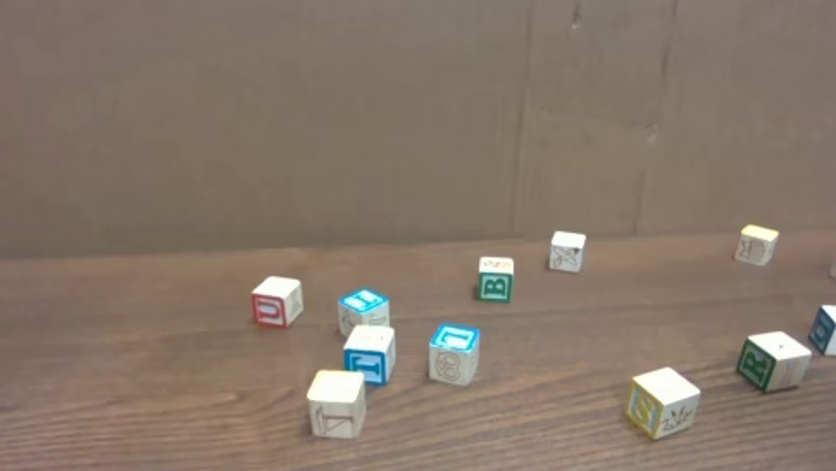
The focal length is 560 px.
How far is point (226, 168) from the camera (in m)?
0.585
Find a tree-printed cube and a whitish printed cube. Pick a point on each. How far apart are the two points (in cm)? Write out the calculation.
Tree-printed cube: at (773, 363), depth: about 38.7 cm
Whitish printed cube: at (662, 404), depth: about 34.0 cm
Offset in the image plane: about 9.9 cm
Depth offset = 38.7 - 34.0 = 4.7 cm
Distance = sqrt(offset in the image plane^2 + depth offset^2) = sqrt(9.9^2 + 4.7^2) = 11.0 cm
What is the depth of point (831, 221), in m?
0.668
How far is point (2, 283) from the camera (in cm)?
53.1
